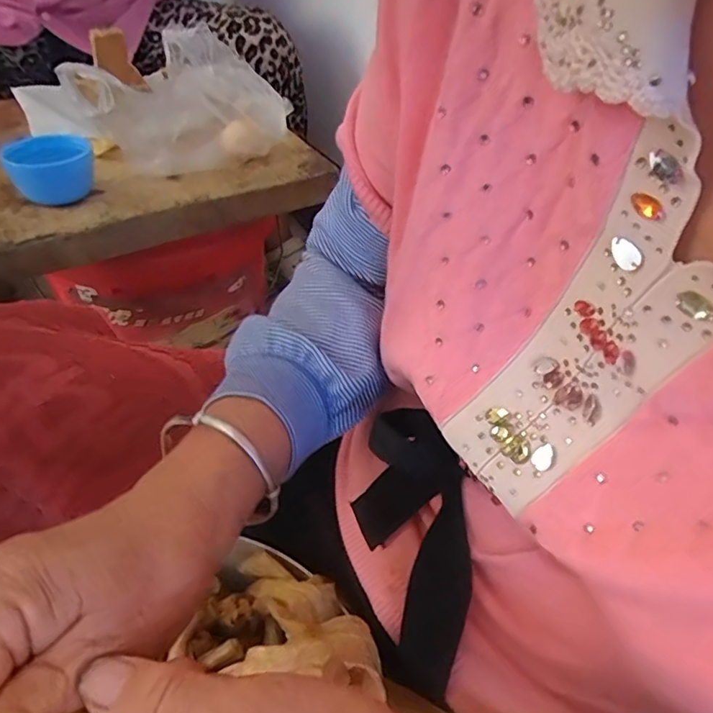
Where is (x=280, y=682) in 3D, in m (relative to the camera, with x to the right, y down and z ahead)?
(-0.023, 0.098, 0.171)

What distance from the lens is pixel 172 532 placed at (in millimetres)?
211

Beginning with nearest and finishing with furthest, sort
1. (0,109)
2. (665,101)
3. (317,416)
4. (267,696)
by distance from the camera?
(665,101) → (267,696) → (317,416) → (0,109)

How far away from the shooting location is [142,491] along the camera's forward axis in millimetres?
228

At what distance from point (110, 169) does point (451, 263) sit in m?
0.529

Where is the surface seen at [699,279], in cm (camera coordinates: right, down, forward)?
(9.7, -2.2, 16.1)

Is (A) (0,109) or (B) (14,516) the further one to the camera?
(A) (0,109)

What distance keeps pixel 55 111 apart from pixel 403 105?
2.106 ft

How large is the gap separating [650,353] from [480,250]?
7.3cm

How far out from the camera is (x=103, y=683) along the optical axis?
6.87 inches

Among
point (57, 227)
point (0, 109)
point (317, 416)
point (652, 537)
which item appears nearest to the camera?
point (652, 537)

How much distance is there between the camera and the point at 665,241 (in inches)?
6.46

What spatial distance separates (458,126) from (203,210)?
421mm

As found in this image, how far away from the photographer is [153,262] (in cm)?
60.0

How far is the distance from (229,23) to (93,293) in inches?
20.40

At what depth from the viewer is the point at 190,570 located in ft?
0.682

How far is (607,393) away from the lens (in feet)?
0.652

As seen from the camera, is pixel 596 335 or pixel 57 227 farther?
pixel 57 227

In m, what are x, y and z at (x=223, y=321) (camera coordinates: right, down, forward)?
(-0.171, -0.045, 0.723)

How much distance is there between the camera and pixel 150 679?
171 mm

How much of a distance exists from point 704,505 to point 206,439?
0.194 meters

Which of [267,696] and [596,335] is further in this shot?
[596,335]

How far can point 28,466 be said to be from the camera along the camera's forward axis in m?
0.319
